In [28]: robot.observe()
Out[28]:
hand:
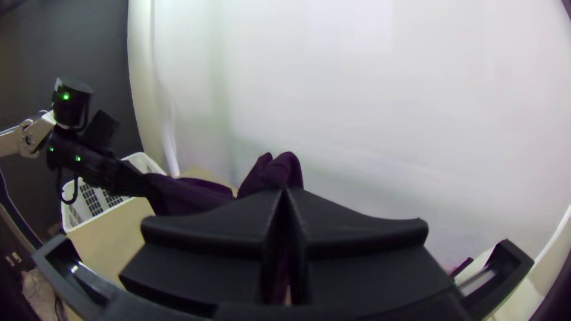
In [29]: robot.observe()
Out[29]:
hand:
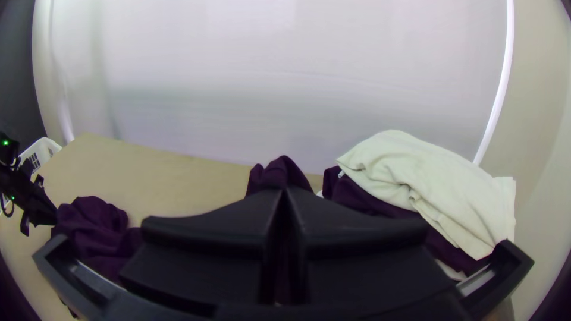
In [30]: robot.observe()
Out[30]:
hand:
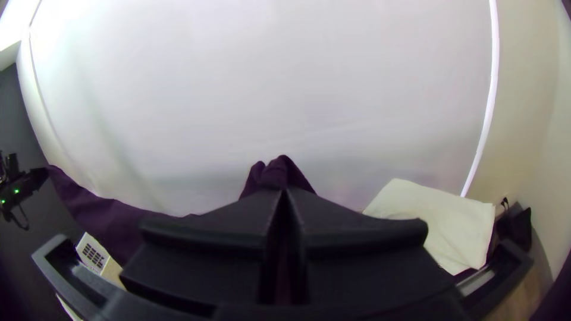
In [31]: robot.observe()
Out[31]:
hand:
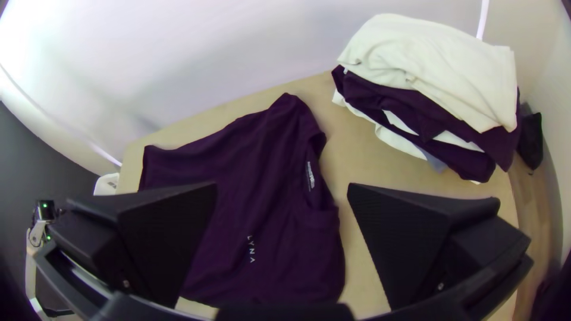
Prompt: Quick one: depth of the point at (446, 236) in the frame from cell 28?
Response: around 385 mm

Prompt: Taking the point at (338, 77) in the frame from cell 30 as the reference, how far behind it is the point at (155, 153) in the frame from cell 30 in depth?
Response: around 154 mm

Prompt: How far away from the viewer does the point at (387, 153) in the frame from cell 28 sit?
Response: around 443 mm

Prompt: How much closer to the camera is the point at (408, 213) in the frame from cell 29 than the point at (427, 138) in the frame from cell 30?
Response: 302 mm

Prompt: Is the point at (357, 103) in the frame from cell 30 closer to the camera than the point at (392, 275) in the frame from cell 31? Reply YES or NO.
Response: NO

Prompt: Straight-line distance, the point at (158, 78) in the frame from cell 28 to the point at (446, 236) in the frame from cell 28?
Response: around 1366 mm

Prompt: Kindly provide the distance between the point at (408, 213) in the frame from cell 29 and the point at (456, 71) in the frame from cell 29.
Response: around 428 mm

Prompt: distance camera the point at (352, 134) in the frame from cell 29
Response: around 492 mm

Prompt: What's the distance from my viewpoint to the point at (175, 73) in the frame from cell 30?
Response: around 457 mm

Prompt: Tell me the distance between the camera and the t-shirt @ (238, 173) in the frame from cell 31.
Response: around 408 mm

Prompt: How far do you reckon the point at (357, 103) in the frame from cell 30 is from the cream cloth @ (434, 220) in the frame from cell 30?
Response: around 323 mm

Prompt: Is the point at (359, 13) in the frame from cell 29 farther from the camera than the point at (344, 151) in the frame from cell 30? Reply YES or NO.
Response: NO

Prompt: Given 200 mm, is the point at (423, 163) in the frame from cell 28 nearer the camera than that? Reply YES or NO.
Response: NO

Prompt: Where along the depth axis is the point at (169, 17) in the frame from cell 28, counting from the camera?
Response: around 717 mm

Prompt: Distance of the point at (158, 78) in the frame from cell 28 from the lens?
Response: around 898 mm

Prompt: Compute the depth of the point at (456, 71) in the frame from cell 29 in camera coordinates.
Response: around 372 mm

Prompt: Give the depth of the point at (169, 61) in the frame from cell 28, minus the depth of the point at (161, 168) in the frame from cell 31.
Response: 282 mm

